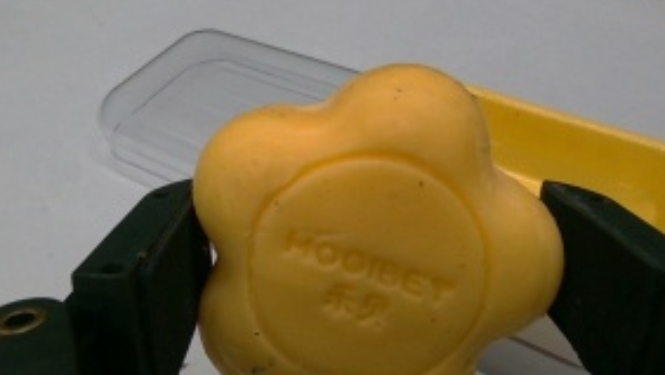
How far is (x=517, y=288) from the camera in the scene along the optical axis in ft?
0.246

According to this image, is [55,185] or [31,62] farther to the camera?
[31,62]

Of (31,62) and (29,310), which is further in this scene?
(31,62)

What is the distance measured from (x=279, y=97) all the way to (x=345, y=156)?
0.727 ft

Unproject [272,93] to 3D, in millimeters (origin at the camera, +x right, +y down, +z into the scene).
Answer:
(-34, -53, 289)

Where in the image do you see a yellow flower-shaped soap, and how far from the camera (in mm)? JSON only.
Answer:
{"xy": [376, 251], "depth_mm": 73}

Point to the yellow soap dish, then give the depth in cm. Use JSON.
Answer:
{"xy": [630, 163], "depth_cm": 20.6}

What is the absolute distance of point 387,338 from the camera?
0.075m

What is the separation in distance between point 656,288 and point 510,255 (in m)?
0.019

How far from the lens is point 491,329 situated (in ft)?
0.248

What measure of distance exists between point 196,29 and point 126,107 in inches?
3.34

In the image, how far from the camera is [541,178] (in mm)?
227

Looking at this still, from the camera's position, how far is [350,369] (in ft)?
0.253

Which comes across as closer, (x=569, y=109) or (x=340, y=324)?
(x=340, y=324)

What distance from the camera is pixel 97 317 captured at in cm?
6.6

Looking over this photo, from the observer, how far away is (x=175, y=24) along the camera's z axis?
345 mm

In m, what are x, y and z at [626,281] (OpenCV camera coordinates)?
(0.042, 0.014, 0.073)

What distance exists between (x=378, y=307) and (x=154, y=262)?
32mm

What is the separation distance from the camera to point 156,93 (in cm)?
29.3
